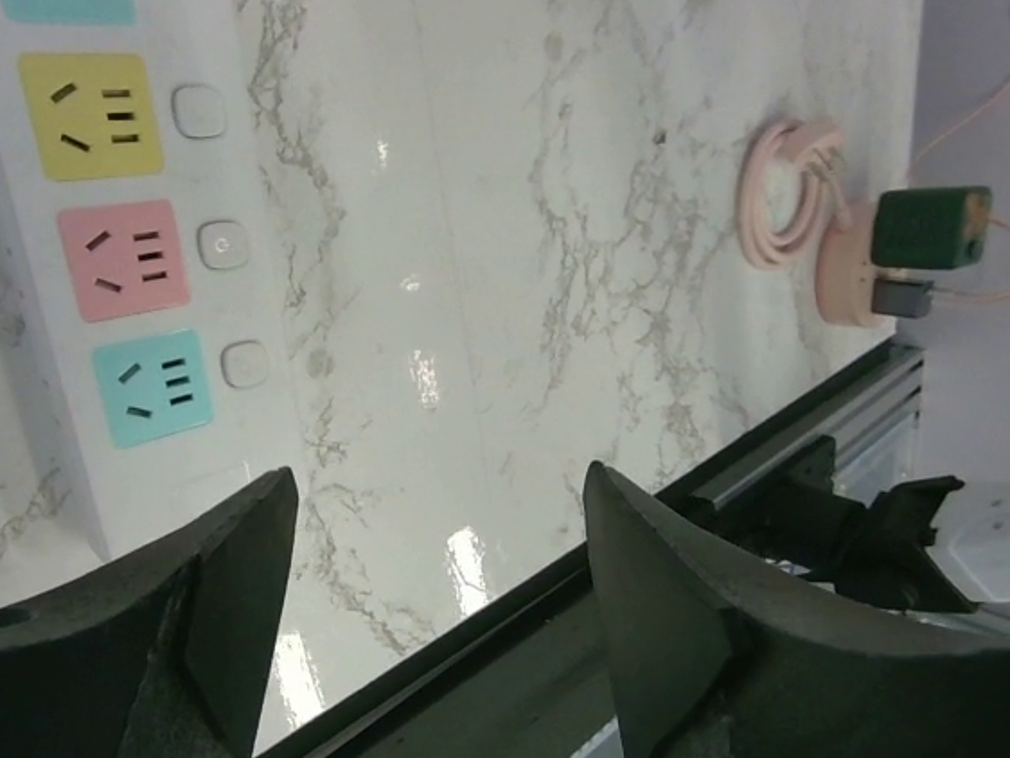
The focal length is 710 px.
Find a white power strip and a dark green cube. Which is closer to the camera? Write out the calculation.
White power strip: pixel (97, 69), depth: about 20.2 cm
Dark green cube: pixel (928, 230), depth: about 50.6 cm
Compare the depths: 20.2 < 50.6
Closer: white power strip
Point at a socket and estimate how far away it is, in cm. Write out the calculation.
Location: (153, 376)
Edges: (103, 400), (206, 374)
Apparent size = sqrt((206 - 103)^2 + (400 - 374)^2) = 106 px
True size: about 3.3 cm
Distance = focal length * true size / apparent size = 710 * 3.3 / 106 = 22.1 cm
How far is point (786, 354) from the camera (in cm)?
55.1
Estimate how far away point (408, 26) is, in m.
0.293
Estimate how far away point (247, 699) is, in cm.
11.4
